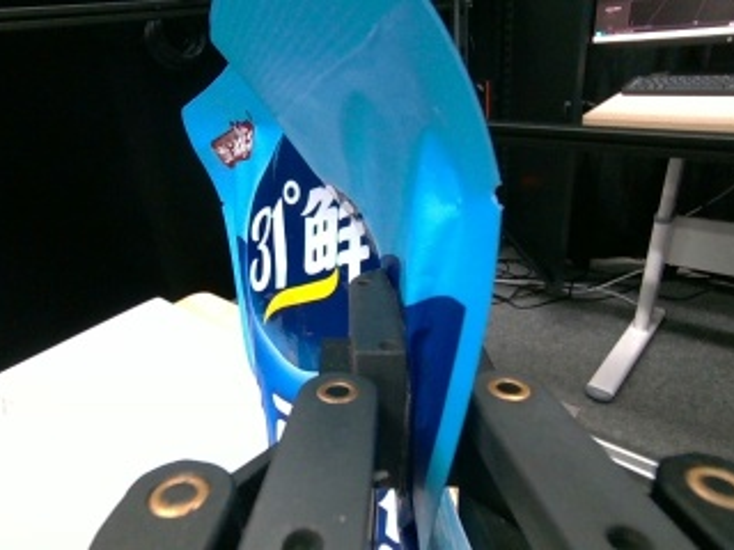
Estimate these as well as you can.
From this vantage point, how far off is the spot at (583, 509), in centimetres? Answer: 5.2 cm
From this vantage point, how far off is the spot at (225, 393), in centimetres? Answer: 46.7 cm
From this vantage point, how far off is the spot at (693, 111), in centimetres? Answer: 96.9 cm
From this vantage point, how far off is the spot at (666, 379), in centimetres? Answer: 139.0 cm
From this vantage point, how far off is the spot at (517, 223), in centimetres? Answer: 199.2 cm
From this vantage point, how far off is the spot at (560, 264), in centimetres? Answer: 164.0 cm
